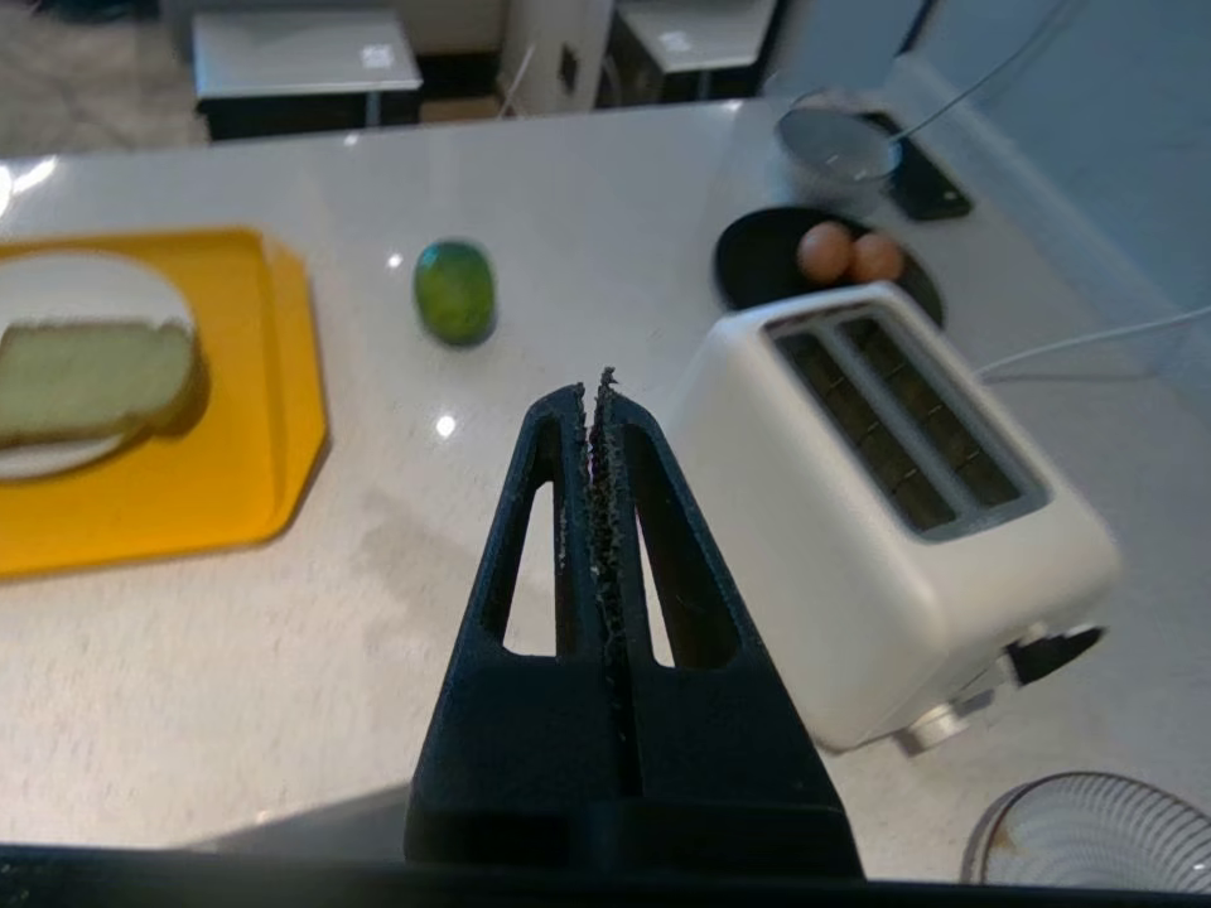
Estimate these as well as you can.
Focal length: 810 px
### Give me the depth of the bread near 83,384. Report lengths in centimeters. Return JSON.
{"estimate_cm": 53.3}

### Judging by the image, how wide do you think the lime near 454,290 is, in centimeters? Return JSON.
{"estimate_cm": 6.2}

### Depth check: which is nearer the camera, the lime near 454,290 or the white toaster near 897,505? Return JSON.
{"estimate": "white toaster"}

